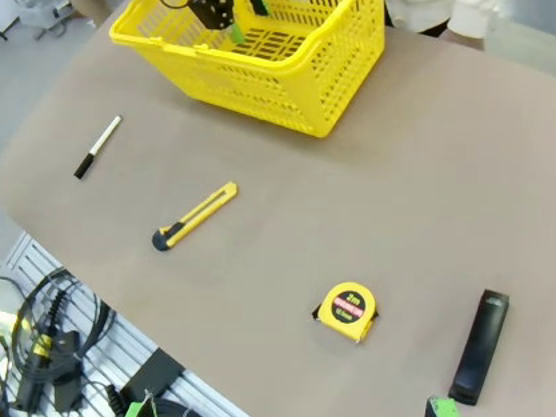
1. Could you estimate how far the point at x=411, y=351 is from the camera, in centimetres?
approx. 50.2 centimetres
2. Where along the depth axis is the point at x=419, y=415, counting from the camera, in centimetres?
approx. 46.6 centimetres
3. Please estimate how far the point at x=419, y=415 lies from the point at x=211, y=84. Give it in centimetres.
approx. 50.9 centimetres
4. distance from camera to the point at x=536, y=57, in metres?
approx. 1.695 metres
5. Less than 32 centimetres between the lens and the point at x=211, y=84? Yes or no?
no
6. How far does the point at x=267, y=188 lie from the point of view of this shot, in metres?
approx. 0.668 metres
